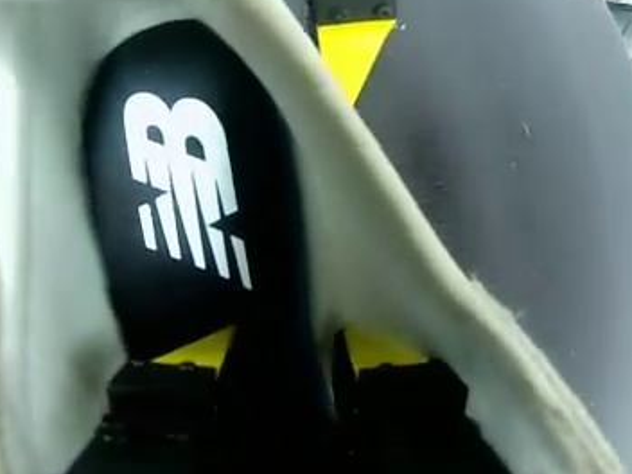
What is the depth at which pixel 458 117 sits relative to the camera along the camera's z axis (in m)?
0.133

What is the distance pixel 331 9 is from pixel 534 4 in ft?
0.414

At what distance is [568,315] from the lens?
13.9 centimetres

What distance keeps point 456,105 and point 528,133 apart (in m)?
0.035

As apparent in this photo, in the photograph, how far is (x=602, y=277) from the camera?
0.139 meters

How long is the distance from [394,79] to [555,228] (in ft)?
0.300

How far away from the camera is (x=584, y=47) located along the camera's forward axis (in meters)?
0.134

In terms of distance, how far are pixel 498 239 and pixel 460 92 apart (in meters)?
0.059

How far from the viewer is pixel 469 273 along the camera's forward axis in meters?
0.137

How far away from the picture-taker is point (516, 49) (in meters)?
0.133

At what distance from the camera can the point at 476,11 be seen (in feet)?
0.432

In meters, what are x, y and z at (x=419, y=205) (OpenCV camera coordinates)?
(0.038, -0.011, 0.134)

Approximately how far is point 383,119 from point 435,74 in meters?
0.029

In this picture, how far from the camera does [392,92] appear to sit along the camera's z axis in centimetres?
13.2

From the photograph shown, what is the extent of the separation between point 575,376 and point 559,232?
0.236 feet

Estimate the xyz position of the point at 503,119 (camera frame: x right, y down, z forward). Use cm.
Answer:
(7.7, -4.5, 13.4)

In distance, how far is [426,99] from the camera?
0.133 meters

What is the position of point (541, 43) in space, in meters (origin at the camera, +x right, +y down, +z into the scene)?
(0.105, -0.083, 0.133)
